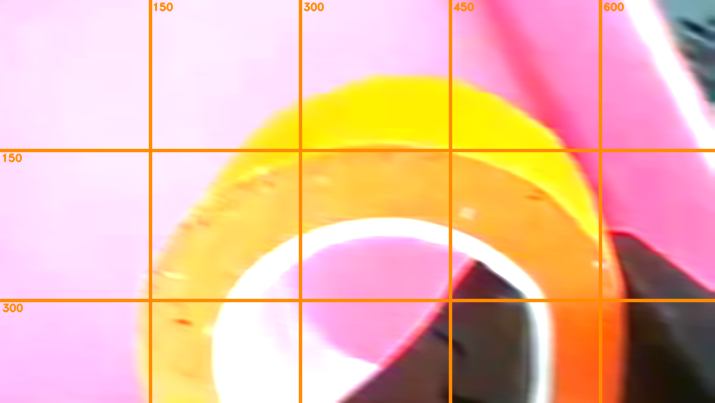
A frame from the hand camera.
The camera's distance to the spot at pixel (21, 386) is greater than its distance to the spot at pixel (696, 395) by 4.0 inches.
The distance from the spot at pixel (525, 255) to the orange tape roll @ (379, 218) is 0.7 inches.
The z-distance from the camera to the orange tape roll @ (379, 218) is 3.3 inches.
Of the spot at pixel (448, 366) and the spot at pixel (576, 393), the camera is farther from the spot at pixel (576, 393).
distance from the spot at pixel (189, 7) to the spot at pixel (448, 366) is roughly 4.5 inches
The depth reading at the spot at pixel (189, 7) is 6.1 inches.
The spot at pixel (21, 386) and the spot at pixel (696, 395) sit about 5.6 inches from each other.
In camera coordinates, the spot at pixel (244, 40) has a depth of 6.1 inches.
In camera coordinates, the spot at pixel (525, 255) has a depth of 3.2 inches.
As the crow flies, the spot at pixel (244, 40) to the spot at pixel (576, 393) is 4.1 inches.
